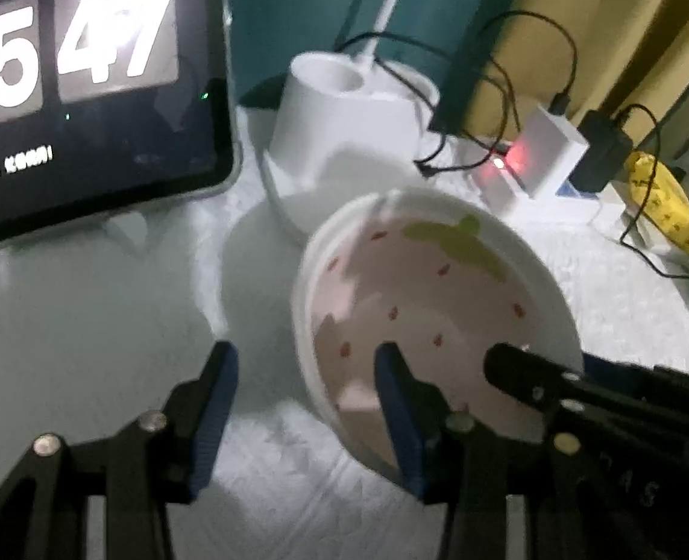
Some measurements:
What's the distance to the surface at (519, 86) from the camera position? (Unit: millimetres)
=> 251mm or so.
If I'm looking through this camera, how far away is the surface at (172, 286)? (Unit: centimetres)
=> About 15.2cm.
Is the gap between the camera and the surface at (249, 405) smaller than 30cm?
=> Yes
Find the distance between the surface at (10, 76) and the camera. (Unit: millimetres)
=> 89mm or so.
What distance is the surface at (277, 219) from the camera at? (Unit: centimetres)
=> It's about 19.1cm away.
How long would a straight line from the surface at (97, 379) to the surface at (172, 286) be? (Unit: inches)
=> Straight line: 2.1in.
